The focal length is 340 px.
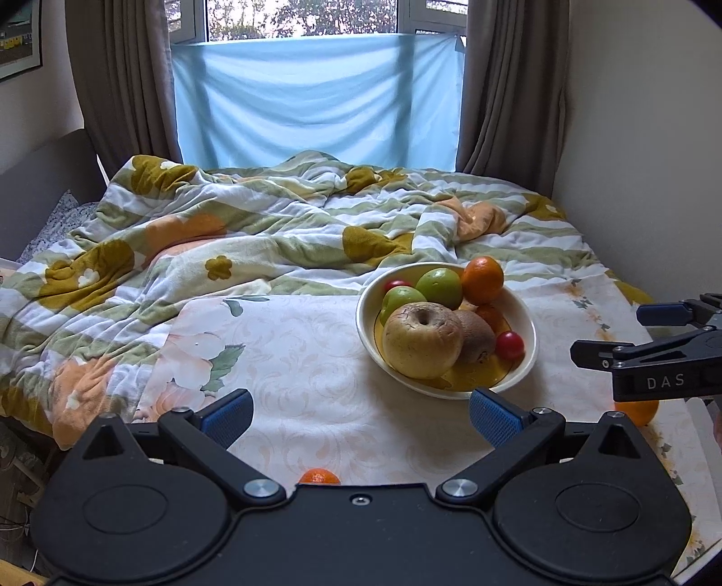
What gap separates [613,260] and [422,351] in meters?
1.056

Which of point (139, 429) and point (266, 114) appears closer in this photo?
point (139, 429)

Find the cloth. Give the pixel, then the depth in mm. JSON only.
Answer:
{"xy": [315, 360], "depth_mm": 340}

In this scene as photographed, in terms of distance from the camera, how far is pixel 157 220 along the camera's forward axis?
0.773 metres

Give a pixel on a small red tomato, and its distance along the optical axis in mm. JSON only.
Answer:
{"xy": [510, 345], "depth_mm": 319}

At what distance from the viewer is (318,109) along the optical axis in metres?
1.260

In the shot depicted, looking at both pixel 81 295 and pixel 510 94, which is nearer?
pixel 81 295

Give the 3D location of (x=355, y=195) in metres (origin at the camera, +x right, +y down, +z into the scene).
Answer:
(-0.019, -0.398, 1.073)

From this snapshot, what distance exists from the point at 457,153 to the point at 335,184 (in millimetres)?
663

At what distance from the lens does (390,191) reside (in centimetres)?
105.2

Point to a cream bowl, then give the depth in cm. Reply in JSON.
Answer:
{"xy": [529, 325], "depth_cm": 33.8}

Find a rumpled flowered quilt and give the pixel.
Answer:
(270, 235)

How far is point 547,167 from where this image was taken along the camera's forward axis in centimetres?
119.4

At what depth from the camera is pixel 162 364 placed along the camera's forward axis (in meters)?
0.324

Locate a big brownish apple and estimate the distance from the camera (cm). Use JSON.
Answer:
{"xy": [422, 340], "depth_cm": 26.5}

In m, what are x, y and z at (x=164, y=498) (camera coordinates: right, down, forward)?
(-0.039, 0.036, 0.051)

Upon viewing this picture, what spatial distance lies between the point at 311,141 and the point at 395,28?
655mm

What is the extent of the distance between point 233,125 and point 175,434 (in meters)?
1.579

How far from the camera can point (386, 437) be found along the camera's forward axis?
0.913 ft

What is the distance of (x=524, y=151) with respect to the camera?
1227 millimetres

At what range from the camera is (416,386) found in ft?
0.915

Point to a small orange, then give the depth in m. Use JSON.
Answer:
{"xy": [319, 476], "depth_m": 0.223}

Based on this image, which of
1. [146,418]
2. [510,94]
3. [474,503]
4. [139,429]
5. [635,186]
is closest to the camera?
[474,503]
